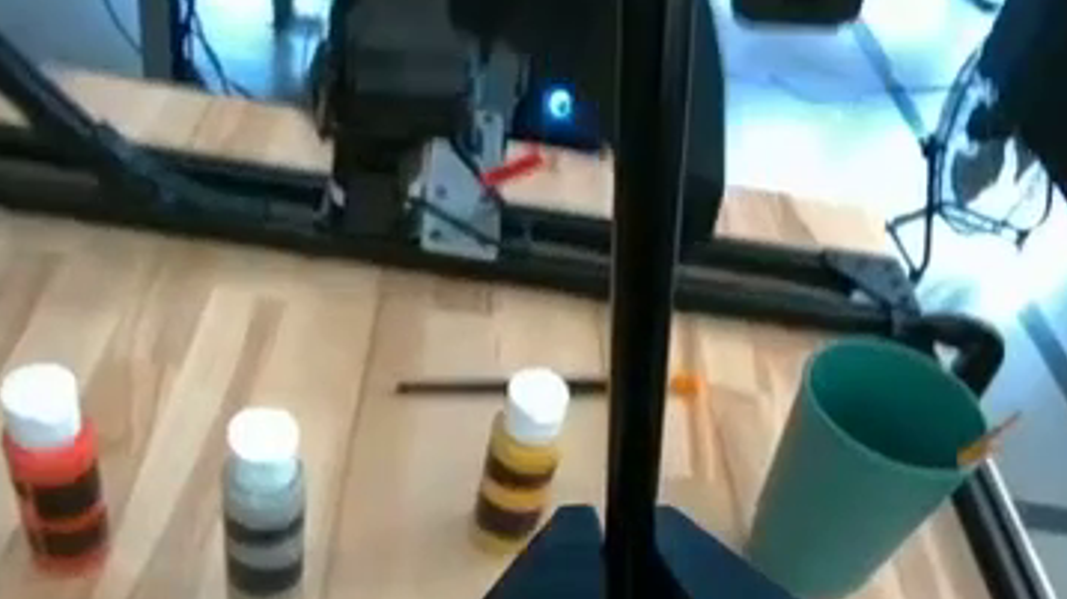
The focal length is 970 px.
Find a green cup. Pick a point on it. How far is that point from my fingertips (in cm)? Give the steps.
Where the fingertips would meet: at (639, 556), depth ~ 10.9 cm
Green cup: at (886, 415), depth ~ 46.8 cm
Ahead = object depth - fingertip depth = 46.8 - 10.9 = 35.9 cm
Right of the fingertips ~ 15.4 cm
Down from the fingertips ~ -0.7 cm
Straight-line distance = sqrt(ahead**2 + right**2 + down**2) = sqrt(35.9**2 + 15.4**2 + (-0.7)**2) = 39.1 cm
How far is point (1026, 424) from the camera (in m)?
2.085
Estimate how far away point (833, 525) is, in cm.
44.2
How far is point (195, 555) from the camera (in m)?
0.449
